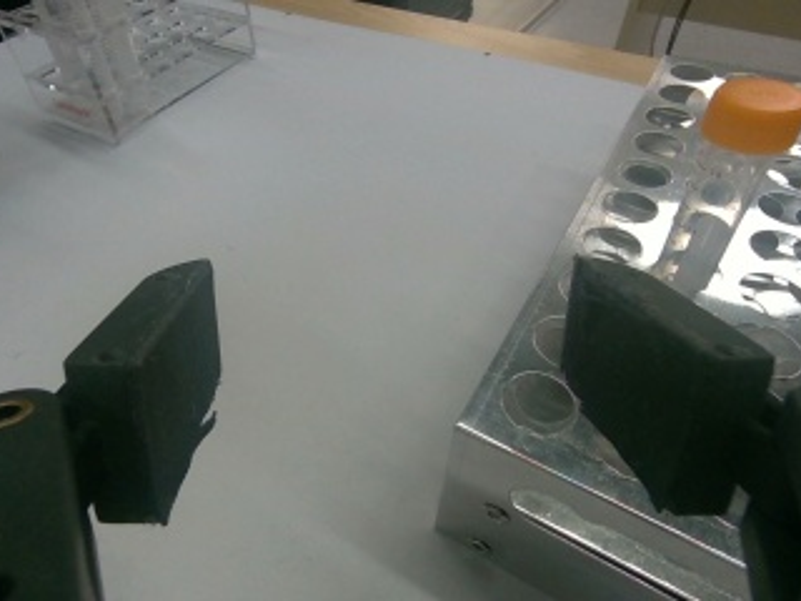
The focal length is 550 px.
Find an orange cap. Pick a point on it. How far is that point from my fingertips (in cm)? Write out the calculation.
Where the fingertips would meet: at (395, 332), depth ~ 11.2 cm
Orange cap: at (759, 106), depth ~ 12.8 cm
Ahead = object depth - fingertip depth = 12.8 - 11.2 = 1.6 cm
Right of the fingertips ~ 8.8 cm
Down from the fingertips ~ -5.2 cm
Total distance = sqrt(ahead**2 + right**2 + down**2) = sqrt(1.6**2 + 8.8**2 + (-5.2)**2) = 10.3 cm
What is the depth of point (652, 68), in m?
0.448
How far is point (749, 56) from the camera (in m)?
1.770
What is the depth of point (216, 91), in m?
0.412
